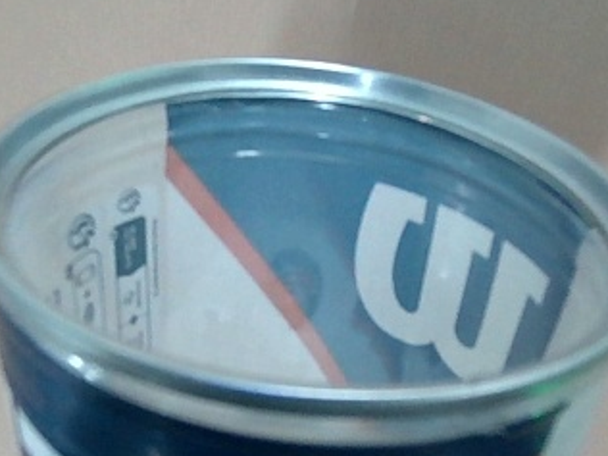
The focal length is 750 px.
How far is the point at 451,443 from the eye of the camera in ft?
0.28

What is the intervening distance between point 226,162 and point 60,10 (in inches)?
4.94

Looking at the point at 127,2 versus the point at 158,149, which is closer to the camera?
the point at 158,149

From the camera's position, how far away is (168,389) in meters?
0.08

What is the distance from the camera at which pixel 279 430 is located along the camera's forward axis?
82 mm

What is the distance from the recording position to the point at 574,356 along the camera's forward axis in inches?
5.14

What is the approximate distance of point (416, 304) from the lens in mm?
162

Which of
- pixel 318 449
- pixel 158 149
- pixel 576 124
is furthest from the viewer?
pixel 576 124

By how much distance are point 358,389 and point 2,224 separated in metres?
0.07

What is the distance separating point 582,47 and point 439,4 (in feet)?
0.15

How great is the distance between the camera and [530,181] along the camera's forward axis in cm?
14.3

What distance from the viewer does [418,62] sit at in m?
0.24

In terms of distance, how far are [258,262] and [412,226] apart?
0.04m

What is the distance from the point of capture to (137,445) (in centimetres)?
8.5

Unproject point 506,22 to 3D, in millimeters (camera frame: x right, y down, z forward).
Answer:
(63, -64, 235)

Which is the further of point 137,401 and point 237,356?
point 237,356

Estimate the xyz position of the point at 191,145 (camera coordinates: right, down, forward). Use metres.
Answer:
(-0.023, -0.017, 0.154)
